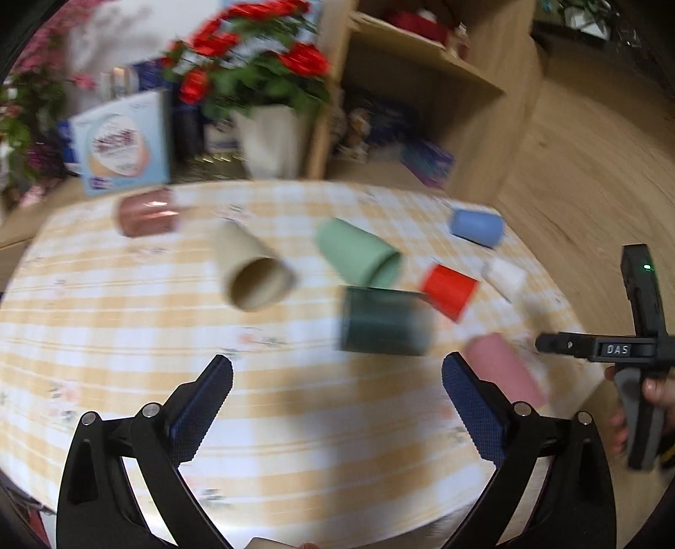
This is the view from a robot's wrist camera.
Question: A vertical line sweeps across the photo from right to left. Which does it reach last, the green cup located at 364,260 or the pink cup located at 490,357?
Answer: the green cup

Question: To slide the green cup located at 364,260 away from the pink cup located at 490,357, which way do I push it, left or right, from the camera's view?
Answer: left

